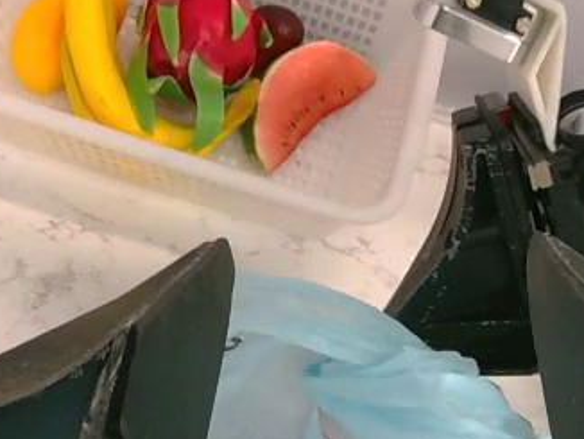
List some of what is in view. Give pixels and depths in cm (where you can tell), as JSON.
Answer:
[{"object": "white mesh plastic basket", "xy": [339, 0]}, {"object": "pink-red dragon fruit", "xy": [199, 34], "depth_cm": 52.0}, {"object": "dark ball", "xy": [278, 25], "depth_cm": 59.1}, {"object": "orange-red slice", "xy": [309, 94], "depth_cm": 58.9}]

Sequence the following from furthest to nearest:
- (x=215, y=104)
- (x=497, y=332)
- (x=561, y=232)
(x=215, y=104) → (x=497, y=332) → (x=561, y=232)

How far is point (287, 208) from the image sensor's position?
484 millimetres

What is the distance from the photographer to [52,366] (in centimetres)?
8.7

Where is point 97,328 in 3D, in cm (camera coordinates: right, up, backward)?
(-2.6, -1.5, -10.1)

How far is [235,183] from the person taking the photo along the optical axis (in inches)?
17.69

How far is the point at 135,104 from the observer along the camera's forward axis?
1.655ft

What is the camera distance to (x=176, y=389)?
0.115 meters

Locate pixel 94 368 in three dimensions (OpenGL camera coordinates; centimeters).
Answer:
(-2.3, -1.7, -8.7)

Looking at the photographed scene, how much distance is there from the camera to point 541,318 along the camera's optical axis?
136 millimetres

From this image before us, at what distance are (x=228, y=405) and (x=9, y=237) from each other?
288mm

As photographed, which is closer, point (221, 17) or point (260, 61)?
point (221, 17)

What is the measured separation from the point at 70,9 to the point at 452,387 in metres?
0.391

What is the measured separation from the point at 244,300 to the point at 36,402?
188 millimetres

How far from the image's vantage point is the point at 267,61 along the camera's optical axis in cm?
58.4

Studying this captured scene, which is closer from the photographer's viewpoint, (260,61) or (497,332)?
(497,332)

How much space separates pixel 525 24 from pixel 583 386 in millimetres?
152

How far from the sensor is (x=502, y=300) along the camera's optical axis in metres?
0.271
